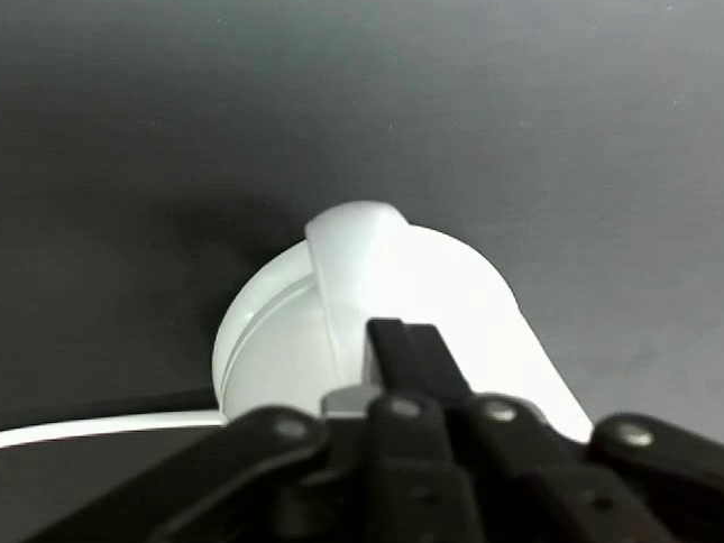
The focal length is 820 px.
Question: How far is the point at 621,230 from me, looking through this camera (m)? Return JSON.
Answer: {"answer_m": 0.365}

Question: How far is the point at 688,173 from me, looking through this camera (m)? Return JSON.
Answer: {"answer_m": 0.359}

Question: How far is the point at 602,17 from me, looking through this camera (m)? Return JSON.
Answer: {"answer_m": 0.322}

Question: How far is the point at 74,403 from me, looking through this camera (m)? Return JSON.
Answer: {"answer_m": 0.355}

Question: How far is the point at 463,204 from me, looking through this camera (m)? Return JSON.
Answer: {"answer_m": 0.347}

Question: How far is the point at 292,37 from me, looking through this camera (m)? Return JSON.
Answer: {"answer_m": 0.303}

